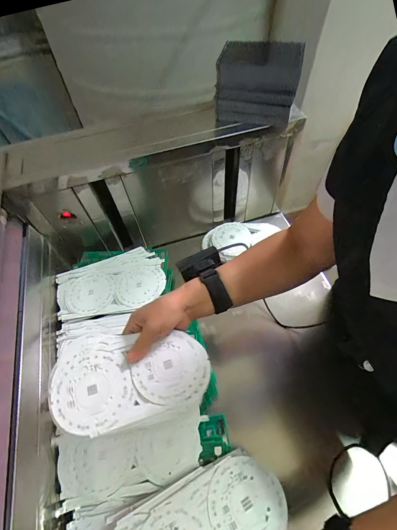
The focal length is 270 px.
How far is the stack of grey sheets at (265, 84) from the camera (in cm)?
50.5
